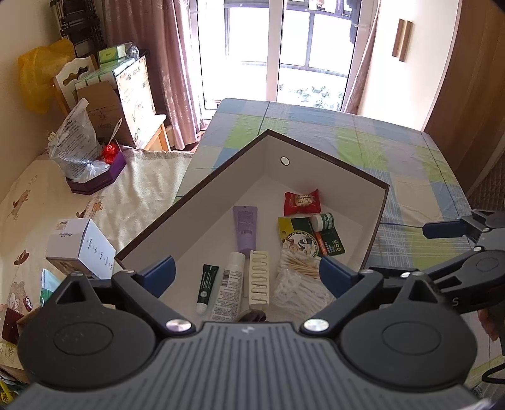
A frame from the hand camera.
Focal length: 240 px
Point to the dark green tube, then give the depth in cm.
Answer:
(207,285), 33.8 cm
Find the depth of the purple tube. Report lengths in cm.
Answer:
40.1 cm
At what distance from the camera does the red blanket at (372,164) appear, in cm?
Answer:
This image doesn't seem to have a red blanket in it.
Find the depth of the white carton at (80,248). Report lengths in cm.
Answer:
48.0 cm
